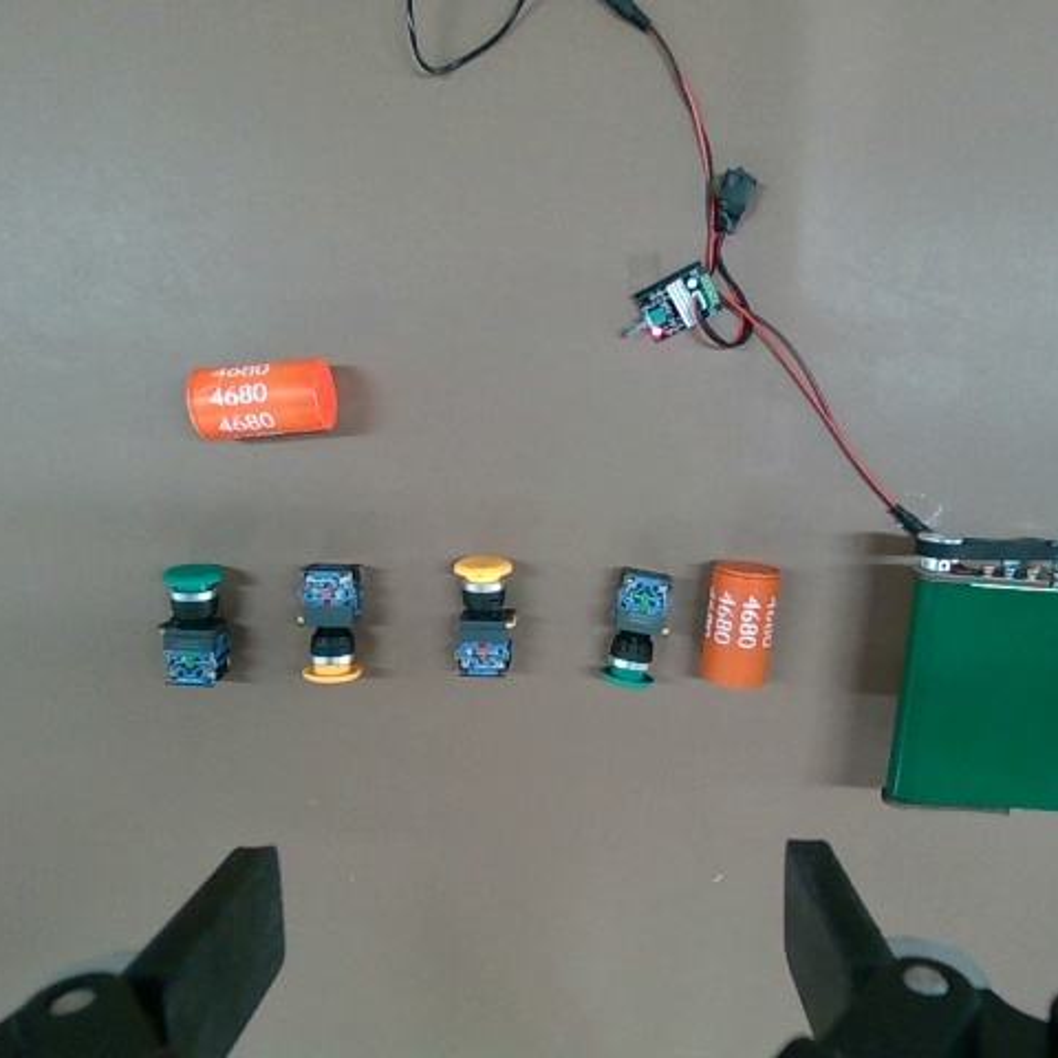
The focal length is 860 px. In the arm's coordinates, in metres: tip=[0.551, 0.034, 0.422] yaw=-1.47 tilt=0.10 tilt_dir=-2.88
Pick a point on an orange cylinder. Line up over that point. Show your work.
Orange cylinder: at (250, 397)
Spot straight below the gripper: (568, 514)
Error right in the image ~ -0.195 m
Error up in the image ~ 0.085 m
Image right, in the arm's axes = (cos(yaw), sin(yaw)) = (cos(-1.47), sin(-1.47)) = (0.101, -0.995)
Image up, in the arm's axes = (-sin(yaw), cos(yaw)) = (0.995, 0.101)
Move = error right * image right + error up * image up = -0.195 * (0.101, -0.995) + 0.085 * (0.995, 0.101) = (0.065, 0.203) m
New position = tip + move = (0.551, 0.034) + (0.065, 0.203) = (0.616, 0.237) m
Distance to move = sqrt(0.065**2 + 0.203**2) = 0.213 m
Lined up already (within 0.02 m)? 0.213 >= 0.02, so no
